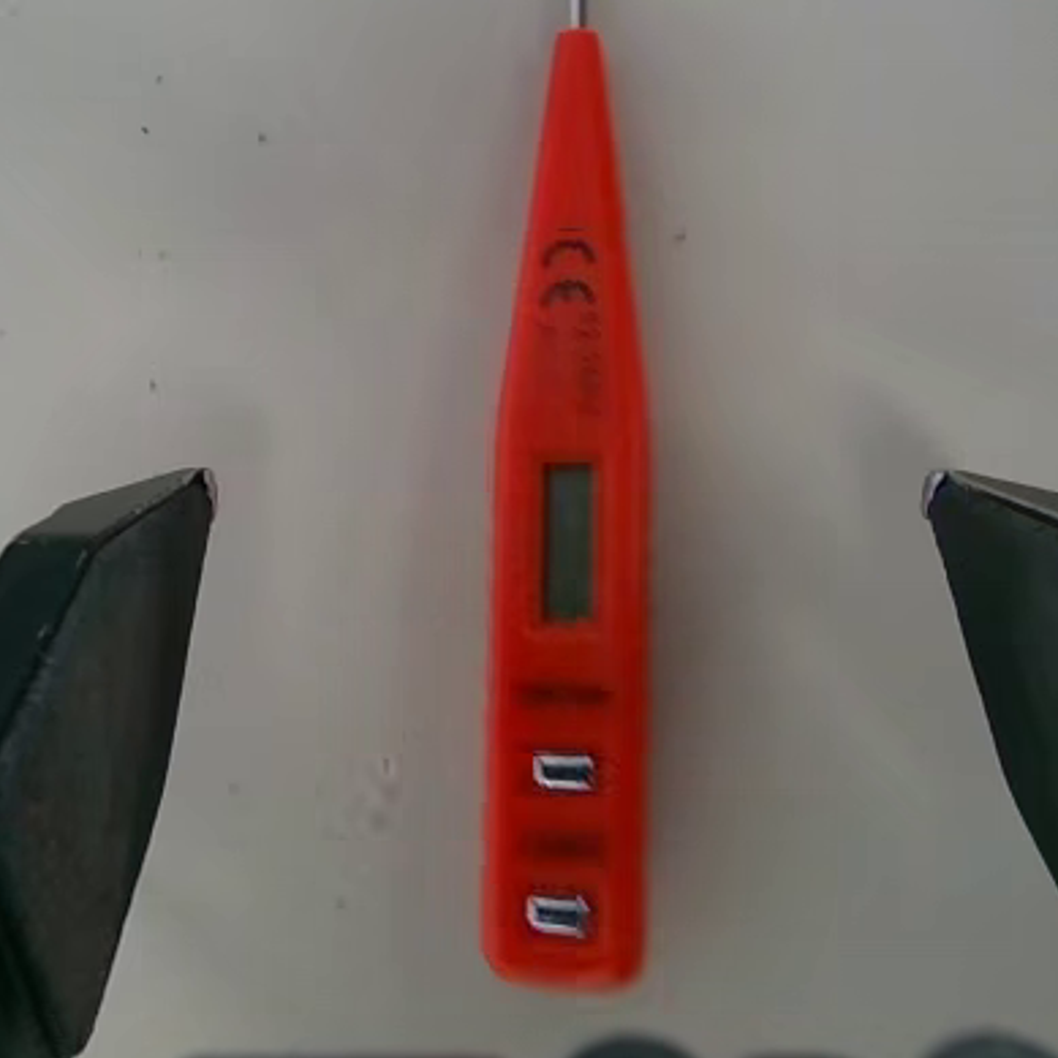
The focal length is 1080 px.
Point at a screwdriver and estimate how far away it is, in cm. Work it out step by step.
Pixel: (564, 800)
Edges: (496, 439), (646, 441)
Apparent size = √((646 - 496)² + (441 - 439)²) = 150 px
Real size ≈ 1.6 cm
Distance from the camera = focal length × real size / apparent size = 1080 × 1.6 / 150 = 11.5 cm
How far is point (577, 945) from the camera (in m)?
0.11
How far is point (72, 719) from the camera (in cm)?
6.9
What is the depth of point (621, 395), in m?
0.12
